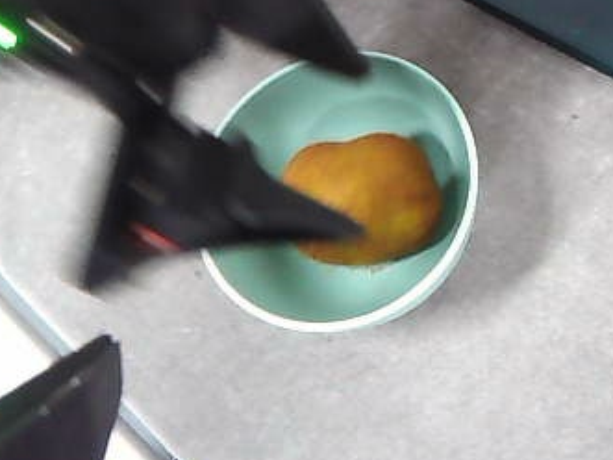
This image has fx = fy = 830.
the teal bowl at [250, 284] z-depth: 34.9 cm.
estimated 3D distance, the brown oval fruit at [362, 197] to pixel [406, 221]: 2.0 cm.
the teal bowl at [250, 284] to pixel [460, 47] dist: 15.5 cm.
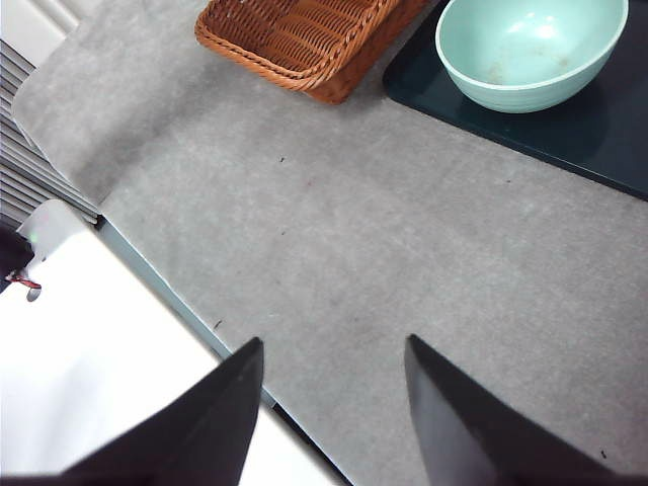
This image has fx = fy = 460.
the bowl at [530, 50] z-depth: 36.4 cm.
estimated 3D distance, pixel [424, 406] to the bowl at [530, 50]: 35.1 cm.
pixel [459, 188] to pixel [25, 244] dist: 44.7 cm.
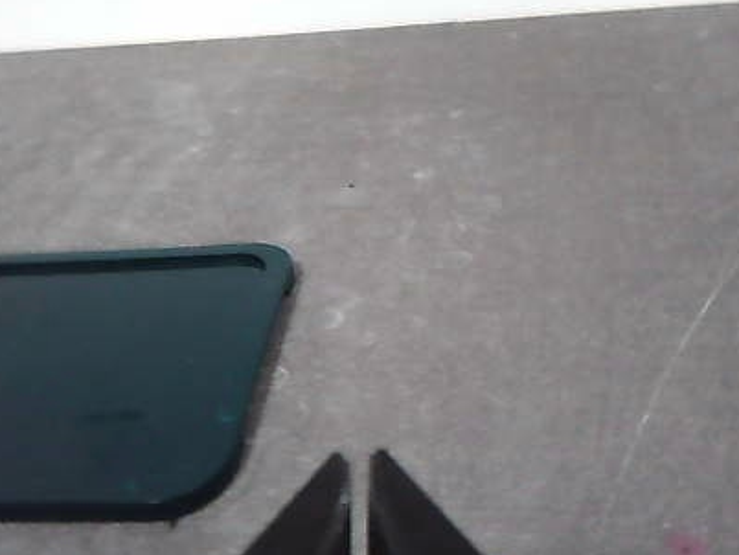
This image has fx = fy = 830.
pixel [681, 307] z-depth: 34.2 cm.
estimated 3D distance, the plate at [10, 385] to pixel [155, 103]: 31.5 cm.
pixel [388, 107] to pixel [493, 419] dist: 30.7 cm.
